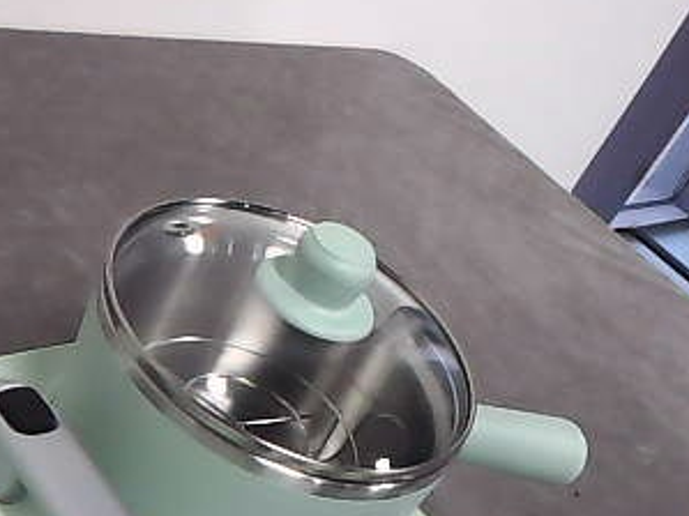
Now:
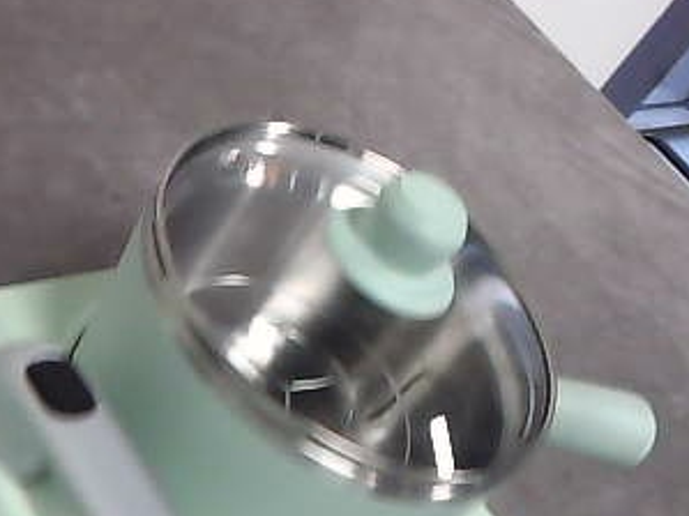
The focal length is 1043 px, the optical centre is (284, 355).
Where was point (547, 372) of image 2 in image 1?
[467, 382]
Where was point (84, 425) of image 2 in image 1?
[46, 440]
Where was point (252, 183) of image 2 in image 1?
[194, 251]
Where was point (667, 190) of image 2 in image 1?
[628, 264]
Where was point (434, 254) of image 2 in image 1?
[349, 286]
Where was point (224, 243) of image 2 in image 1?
[176, 305]
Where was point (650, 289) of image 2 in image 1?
[612, 350]
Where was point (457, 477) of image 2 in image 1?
[391, 474]
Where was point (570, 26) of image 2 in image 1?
[534, 130]
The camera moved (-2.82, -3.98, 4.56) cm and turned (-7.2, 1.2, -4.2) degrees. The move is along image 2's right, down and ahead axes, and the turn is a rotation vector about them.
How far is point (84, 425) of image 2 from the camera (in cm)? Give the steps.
Match in image 1: (46, 440)
Lens distortion: small
Corrected for the turn = (46, 440) rotated by (7.2, -1.2, 4.2) degrees = (22, 290)
Disparity in y = 290 - 425 = -135 px
Pixels from centre = 290 - 355 = -65 px
Depth = (focal length * move down - pixels from centre * move ahead) / disparity = (1043 * (-3.98) - (-65) * 4.56) / (-135) = (-4151.14 - (-296.4)) / (-135) = -3854.74 / (-135) = 28.6 cm
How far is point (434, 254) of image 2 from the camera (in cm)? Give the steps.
Match in image 1: (349, 286)
Lens distortion: small
Corrected for the turn = (349, 286) rotated by (7.2, -1.2, 4.2) degrees = (338, 157)
Disparity in y = 157 - 254 = -97 px
Pixels from centre = 157 - 355 = -198 px
Depth = (focal length * move down - pixels from centre * move ahead) / disparity = (1043 * (-3.98) - (-198) * 4.56) / (-97) = (-4151.14 - (-902.88)) / (-97) = -3248.26 / (-97) = 33.5 cm
